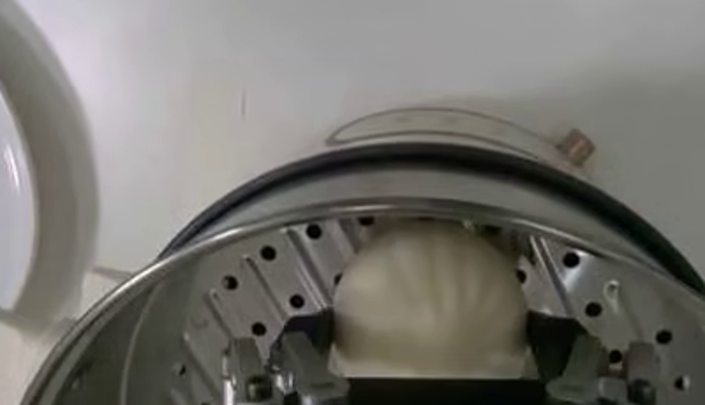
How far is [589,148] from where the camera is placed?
35.1cm

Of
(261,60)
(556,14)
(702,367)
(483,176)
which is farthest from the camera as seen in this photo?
(261,60)

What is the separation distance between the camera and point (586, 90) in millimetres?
354

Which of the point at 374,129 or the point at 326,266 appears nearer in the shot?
the point at 326,266

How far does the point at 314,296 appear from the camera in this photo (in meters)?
0.258

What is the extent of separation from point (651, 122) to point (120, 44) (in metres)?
0.343

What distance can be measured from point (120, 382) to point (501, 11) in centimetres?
28.7

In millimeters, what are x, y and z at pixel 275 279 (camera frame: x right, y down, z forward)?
(-33, 33, 258)

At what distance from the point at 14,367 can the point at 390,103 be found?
24.3cm

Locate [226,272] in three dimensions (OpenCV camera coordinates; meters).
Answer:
(-0.054, 0.030, 0.260)

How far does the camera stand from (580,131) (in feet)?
1.178

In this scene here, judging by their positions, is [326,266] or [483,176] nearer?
[483,176]

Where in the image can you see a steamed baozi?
(427, 300)

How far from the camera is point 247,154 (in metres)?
0.399

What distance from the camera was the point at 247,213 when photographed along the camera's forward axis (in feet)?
0.692

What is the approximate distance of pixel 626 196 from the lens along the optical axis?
14.57 inches

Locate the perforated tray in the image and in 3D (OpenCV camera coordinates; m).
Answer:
[258, 273], at (-0.040, 0.031, 0.259)

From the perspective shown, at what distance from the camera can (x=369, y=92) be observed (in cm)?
37.4

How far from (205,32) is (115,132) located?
95 millimetres
